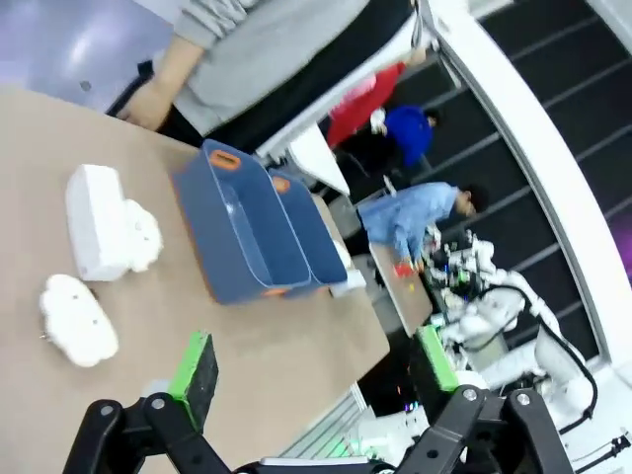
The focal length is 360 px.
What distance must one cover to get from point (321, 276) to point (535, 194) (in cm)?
394.4

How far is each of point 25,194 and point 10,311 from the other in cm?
14.6

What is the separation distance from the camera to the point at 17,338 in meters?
0.26

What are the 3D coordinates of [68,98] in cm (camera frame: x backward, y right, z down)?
(-143.5, -127.9, -74.6)

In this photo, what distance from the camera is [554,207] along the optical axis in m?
3.57

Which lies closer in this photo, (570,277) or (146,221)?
(146,221)

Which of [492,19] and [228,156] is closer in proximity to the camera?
[228,156]

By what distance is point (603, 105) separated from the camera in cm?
320.4

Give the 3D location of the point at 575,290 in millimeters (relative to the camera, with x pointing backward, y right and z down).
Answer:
(-3505, 3134, 586)

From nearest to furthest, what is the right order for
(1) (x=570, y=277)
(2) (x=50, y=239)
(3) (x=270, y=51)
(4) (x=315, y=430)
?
(2) (x=50, y=239) < (3) (x=270, y=51) < (4) (x=315, y=430) < (1) (x=570, y=277)

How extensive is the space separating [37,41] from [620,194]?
5.56 metres

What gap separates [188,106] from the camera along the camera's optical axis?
0.74m

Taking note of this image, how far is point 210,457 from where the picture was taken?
73 millimetres

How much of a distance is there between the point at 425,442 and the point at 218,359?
473 millimetres

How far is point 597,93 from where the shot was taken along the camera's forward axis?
3.23m

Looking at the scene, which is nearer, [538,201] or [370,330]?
[370,330]

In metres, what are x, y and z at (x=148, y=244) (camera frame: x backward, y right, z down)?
(-0.438, -0.220, 0.003)

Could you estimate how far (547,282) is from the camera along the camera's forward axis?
3.68m

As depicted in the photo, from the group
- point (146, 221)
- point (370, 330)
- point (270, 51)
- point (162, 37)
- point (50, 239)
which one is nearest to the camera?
point (50, 239)

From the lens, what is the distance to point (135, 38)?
2157mm

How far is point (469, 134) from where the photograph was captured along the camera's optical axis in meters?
4.10

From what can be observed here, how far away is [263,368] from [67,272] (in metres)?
0.35

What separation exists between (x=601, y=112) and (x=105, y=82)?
16.726 ft
